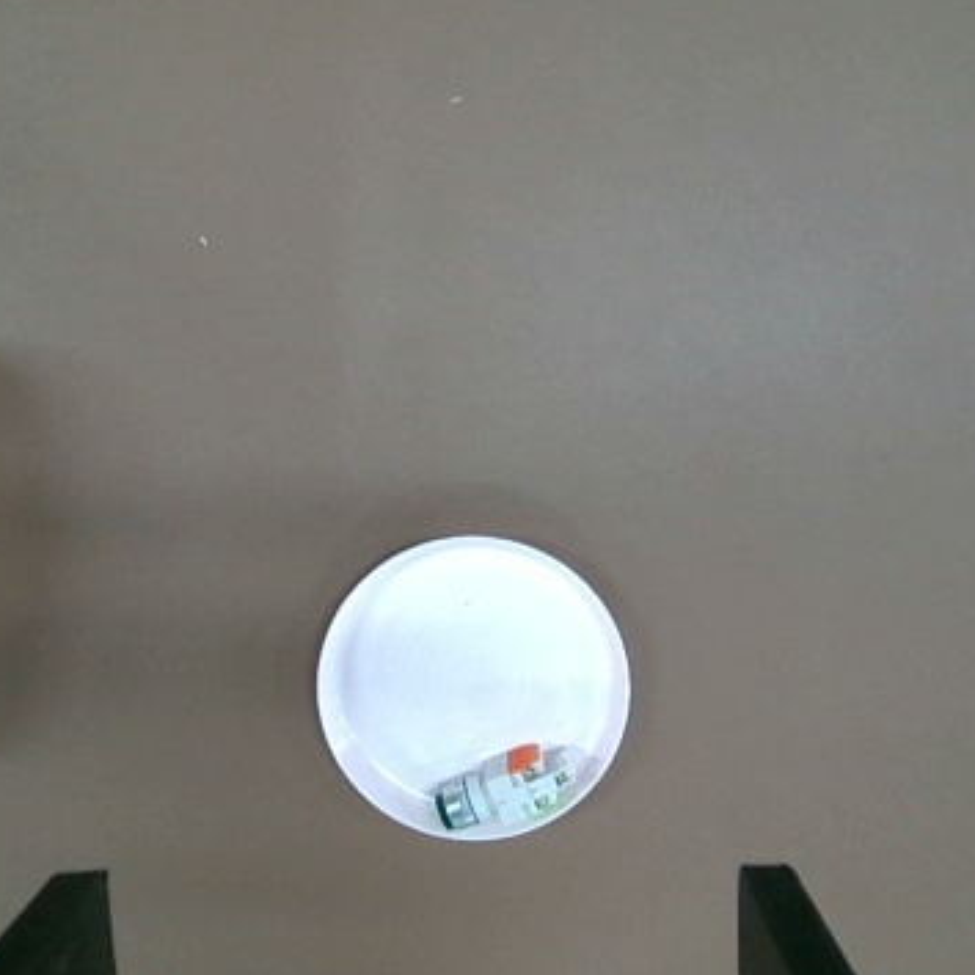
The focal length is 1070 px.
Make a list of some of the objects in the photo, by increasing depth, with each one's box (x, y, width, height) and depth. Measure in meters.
small white bottle: [435, 744, 146, 88]; 0.621 m
white round plate: [317, 537, 314, 303]; 0.643 m

